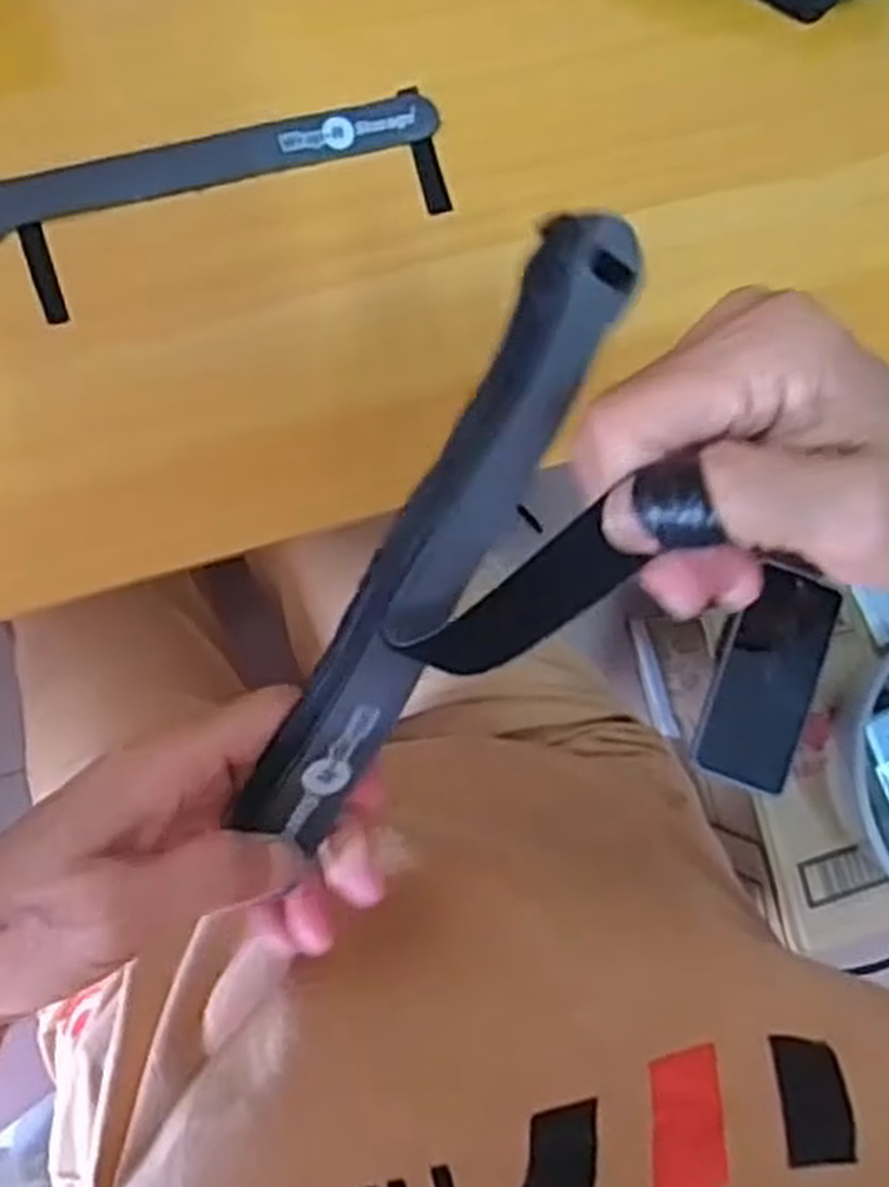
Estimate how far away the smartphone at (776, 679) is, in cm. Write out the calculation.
Edge pixels: (795, 571), (731, 781)
Real span parallel to the image plane ~ 16.2 cm
Span in the image = sqrt((795 - 731)**2 + (781 - 571)**2) = 220 px
Focal length ~ 1050 px
Depth = focal length * real span / span in the image = 1050 * 16.2 / 220 = 77.3 cm
